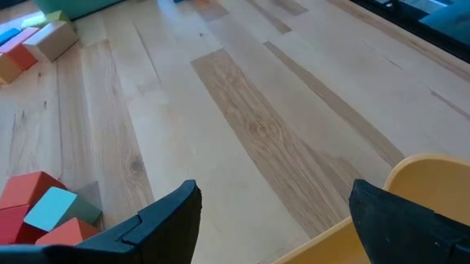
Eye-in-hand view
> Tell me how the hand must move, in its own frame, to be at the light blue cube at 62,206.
The gripper-frame move from the fingertips to the light blue cube at 62,206 is 150 millimetres left, 51 millimetres down and 69 millimetres forward.
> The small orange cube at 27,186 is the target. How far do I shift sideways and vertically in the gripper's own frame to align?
To center the small orange cube at 27,186 on the tool axis, the gripper moves 191 millimetres left and 46 millimetres down.
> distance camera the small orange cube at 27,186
The camera is separated from the small orange cube at 27,186 by 209 millimetres.
